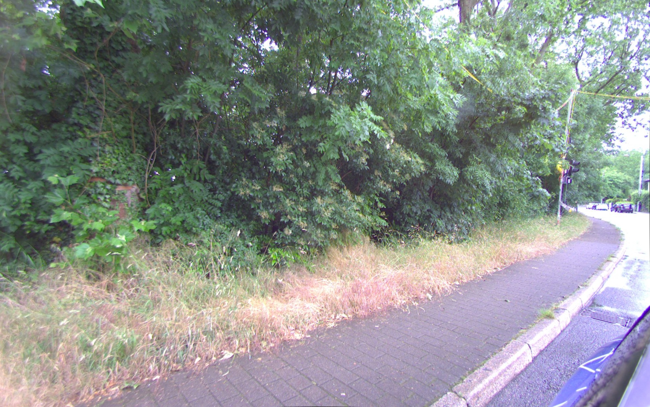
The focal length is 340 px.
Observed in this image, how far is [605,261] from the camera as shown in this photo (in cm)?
769

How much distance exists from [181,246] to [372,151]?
12.0 feet

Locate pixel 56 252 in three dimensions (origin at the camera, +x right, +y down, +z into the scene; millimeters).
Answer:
(-2683, 511, 3410)

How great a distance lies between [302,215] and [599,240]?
12.2 m

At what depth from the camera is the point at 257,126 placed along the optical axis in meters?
4.29

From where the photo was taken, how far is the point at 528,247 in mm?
8814

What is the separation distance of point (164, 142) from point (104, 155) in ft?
2.14

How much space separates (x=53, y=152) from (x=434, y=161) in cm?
635

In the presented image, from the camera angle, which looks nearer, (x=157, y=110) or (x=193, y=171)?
(x=157, y=110)

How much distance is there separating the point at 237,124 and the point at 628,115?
99.5 feet

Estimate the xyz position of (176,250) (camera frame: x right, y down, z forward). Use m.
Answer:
(-1.80, 0.60, 4.18)

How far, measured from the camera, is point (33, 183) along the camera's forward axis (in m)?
3.33

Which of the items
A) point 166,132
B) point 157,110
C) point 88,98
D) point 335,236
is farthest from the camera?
point 335,236

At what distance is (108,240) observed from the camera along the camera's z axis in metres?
3.16

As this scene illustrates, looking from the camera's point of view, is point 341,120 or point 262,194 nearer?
point 341,120

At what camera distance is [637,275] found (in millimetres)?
6881

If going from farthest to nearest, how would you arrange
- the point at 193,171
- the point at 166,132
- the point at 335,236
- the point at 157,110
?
1. the point at 335,236
2. the point at 166,132
3. the point at 193,171
4. the point at 157,110

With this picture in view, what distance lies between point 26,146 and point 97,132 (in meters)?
0.66

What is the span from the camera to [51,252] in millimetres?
3677

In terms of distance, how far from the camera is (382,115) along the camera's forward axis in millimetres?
3424

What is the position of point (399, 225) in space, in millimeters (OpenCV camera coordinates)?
(1931, 595, 8243)

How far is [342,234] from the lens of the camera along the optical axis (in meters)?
6.27

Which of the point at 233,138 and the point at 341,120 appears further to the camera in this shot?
the point at 233,138
